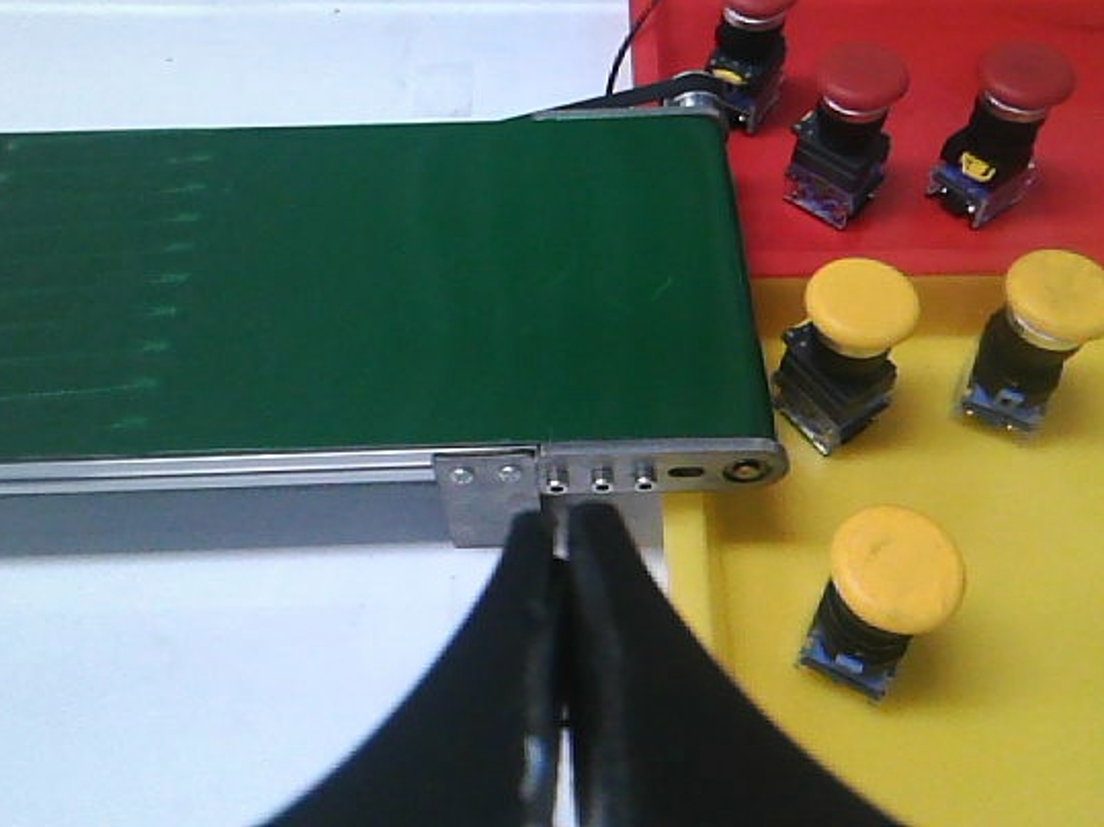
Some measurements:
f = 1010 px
open gripper how much for the yellow button located at (900,570) in centimeters? Roughly is fine. Leave out the unit.
=> 4
Tell me how far into the scene the yellow button located at (900,570) sits, measured from the camera. In centimeters, please. Roughly is fine. Leave out the unit.
=> 29
